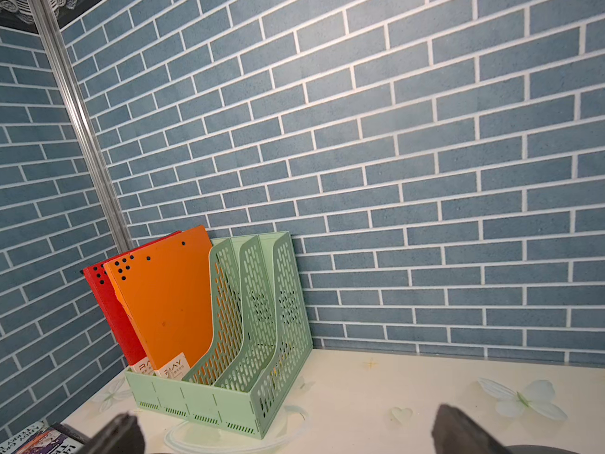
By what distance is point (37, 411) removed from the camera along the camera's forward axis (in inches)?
26.18

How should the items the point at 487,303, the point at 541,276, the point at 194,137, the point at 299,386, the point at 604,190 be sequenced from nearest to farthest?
the point at 604,190 → the point at 541,276 → the point at 487,303 → the point at 299,386 → the point at 194,137

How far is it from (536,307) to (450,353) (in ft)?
0.56

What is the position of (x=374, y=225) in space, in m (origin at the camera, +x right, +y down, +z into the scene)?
(0.142, 0.000, 0.640)

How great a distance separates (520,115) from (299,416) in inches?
23.11

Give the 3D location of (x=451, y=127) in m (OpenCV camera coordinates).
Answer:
(0.242, -0.149, 0.543)

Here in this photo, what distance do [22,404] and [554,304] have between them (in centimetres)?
108.8

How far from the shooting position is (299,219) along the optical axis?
69.4 centimetres

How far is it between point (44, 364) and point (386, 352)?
80.6 cm

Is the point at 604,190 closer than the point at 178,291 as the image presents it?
Yes

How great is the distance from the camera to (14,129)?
0.69m

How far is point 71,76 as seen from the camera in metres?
0.80

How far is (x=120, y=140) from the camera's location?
32.24 inches

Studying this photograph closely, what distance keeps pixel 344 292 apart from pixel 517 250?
0.32 metres

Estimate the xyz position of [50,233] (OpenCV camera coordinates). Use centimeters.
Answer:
(-62.9, 1.6, 73.1)

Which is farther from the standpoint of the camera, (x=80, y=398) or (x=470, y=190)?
(x=80, y=398)

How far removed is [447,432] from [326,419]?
533 mm

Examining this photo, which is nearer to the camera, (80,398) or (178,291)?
(178,291)

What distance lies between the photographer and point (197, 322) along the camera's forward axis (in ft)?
2.24

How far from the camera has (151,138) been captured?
77.7 cm

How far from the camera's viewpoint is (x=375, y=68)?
21.97 inches

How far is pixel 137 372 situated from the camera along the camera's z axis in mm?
639

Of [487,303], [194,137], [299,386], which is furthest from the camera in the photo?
[194,137]
